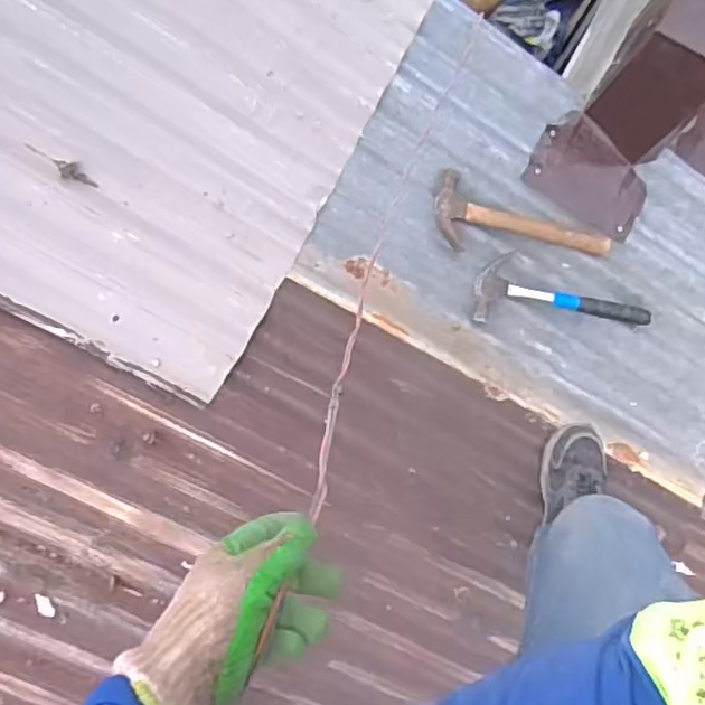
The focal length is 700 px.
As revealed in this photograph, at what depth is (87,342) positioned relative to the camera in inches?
42.18

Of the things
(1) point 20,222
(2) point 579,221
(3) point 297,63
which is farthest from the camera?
(2) point 579,221

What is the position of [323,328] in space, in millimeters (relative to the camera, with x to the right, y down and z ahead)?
(-48, -40, 1171)

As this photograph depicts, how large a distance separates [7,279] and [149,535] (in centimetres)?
45.0

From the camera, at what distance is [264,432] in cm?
115.8

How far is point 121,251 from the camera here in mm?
1075

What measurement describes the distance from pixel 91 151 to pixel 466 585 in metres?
0.959

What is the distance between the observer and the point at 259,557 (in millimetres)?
462

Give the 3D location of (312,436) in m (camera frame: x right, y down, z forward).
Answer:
(-0.067, 0.144, 1.183)

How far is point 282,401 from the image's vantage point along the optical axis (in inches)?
45.83

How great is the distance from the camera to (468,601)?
124.0 centimetres

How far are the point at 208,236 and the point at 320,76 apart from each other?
0.326m

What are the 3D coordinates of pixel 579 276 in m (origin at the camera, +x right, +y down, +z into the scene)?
(0.416, -0.139, 1.277)

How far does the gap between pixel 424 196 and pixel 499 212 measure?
138mm

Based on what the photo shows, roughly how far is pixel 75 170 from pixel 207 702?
0.878m

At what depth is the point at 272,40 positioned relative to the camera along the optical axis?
1.129 meters

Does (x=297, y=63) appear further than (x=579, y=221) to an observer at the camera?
No

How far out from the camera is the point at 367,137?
3.827 feet

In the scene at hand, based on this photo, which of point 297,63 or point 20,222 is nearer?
point 20,222

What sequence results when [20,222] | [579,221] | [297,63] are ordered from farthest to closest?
[579,221] → [297,63] → [20,222]

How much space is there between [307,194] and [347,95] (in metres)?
0.181

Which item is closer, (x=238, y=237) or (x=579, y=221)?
(x=238, y=237)

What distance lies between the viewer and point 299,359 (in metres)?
1.167
